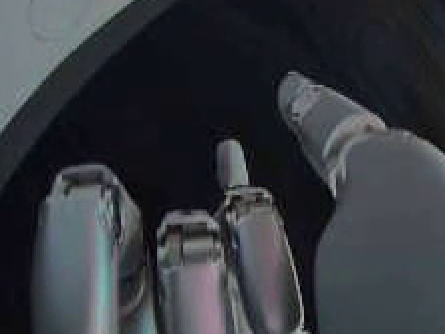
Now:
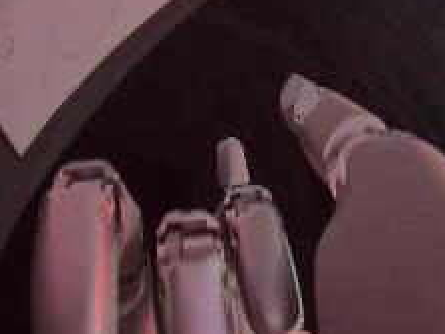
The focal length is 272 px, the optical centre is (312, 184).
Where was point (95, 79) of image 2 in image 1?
[75, 63]
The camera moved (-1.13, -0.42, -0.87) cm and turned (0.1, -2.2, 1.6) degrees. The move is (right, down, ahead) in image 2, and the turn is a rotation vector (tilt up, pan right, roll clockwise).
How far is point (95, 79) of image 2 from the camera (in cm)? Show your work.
In image 1: (75, 63)
Lens distortion: too large to triangulate
Depth by eye ≈ 22.1 cm
